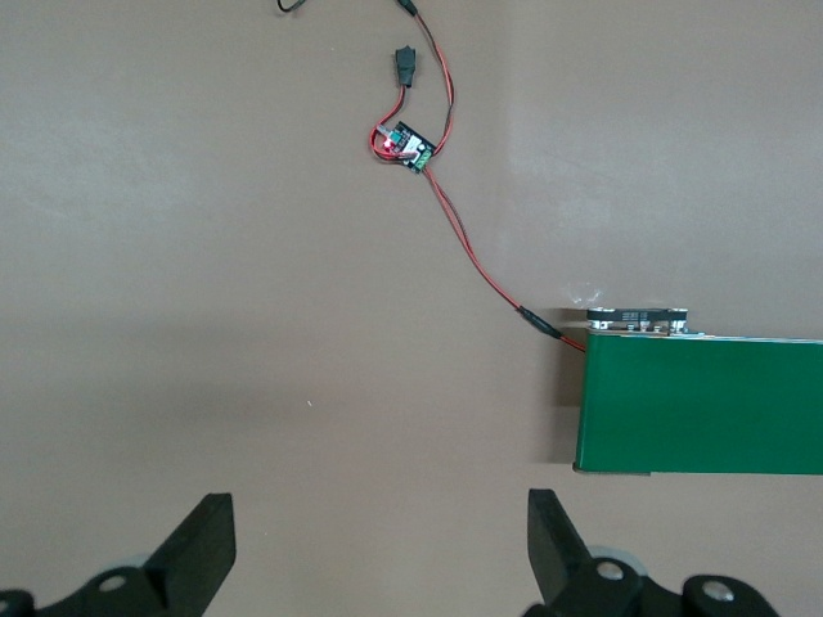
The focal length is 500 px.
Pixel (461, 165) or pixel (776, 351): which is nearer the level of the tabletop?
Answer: pixel (461, 165)
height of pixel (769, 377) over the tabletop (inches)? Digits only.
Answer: 2.7
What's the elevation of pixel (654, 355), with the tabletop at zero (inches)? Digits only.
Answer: 2.7
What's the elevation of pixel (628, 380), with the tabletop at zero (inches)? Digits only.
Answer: 2.7
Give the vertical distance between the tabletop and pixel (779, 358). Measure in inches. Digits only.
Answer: 2.7
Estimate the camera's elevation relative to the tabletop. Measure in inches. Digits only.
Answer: 22.2
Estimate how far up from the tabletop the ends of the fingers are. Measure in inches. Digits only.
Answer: 16.1
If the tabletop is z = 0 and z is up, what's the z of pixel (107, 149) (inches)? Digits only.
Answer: 0.0
